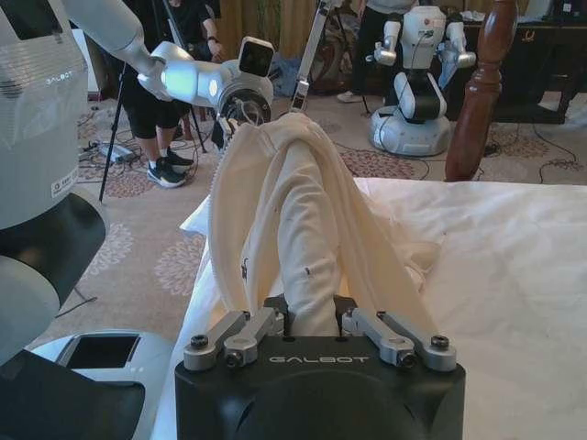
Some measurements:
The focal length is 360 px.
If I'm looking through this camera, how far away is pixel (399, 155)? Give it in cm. 256 centimeters
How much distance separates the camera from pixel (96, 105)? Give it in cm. 327 centimeters
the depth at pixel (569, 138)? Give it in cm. 294 centimeters
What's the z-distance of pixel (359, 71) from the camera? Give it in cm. 358 centimeters
